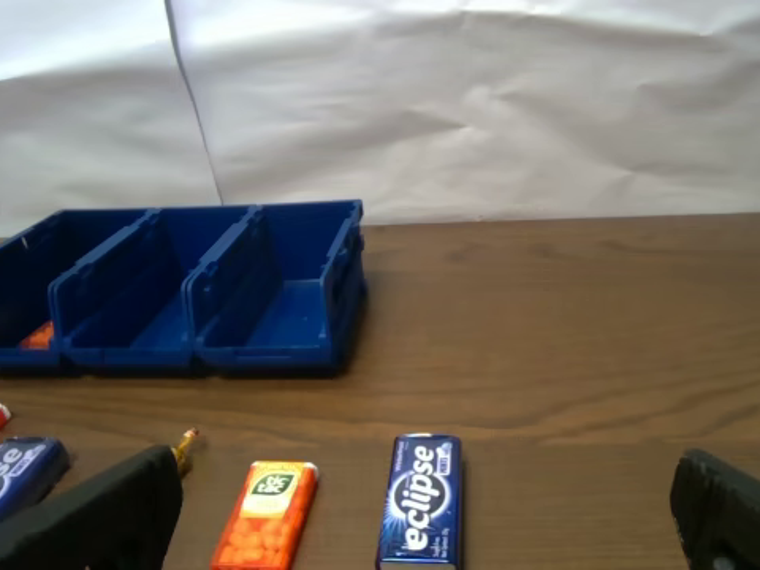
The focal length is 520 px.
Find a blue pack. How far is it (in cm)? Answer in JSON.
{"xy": [421, 524], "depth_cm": 24.8}
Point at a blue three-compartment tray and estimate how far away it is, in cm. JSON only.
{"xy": [168, 287], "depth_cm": 48.7}
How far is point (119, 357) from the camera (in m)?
0.372
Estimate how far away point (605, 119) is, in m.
0.536
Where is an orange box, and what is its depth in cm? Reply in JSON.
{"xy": [260, 540], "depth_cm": 25.4}
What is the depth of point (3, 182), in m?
0.621
